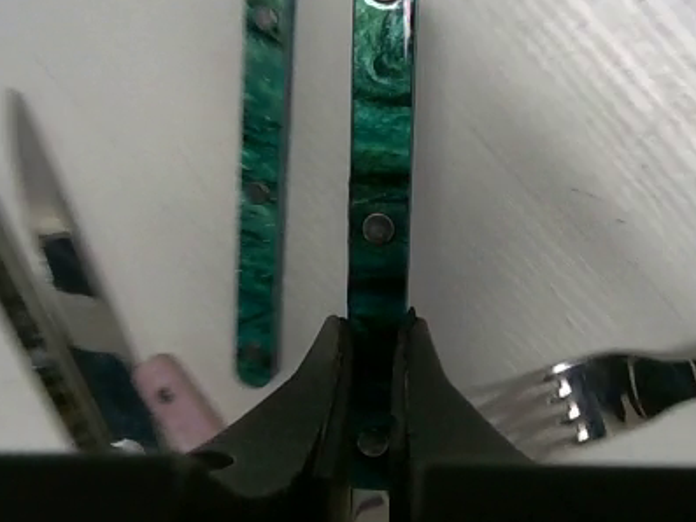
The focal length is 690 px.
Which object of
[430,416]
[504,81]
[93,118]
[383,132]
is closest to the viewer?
[430,416]

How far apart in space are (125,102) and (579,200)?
128 mm

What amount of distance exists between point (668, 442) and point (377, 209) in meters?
0.110

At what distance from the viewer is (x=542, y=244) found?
175 millimetres

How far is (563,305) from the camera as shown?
0.580ft

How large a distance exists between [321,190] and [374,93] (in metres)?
0.065

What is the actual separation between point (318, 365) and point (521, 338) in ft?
0.283

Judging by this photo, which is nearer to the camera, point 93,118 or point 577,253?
point 577,253

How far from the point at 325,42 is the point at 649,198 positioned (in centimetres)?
9.2

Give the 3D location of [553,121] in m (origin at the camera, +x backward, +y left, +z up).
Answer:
(-0.168, -0.051, 0.035)

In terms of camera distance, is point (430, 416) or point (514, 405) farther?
point (514, 405)

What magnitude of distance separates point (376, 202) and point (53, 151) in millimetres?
122

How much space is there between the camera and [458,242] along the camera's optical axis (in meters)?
0.181

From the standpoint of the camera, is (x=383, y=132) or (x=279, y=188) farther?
(x=279, y=188)

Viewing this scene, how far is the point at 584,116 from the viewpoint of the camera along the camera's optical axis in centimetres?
16.6

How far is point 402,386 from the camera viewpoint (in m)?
0.103

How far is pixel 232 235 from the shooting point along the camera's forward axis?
0.650 feet

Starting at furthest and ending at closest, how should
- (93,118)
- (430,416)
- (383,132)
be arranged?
(93,118), (383,132), (430,416)

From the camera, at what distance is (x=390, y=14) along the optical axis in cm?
12.3

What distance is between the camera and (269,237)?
0.189 m

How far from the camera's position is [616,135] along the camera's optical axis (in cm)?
16.5

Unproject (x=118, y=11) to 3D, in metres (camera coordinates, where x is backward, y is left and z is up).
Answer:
(-0.193, 0.063, 0.069)

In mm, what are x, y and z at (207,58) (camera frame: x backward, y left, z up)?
(-189, 38, 55)
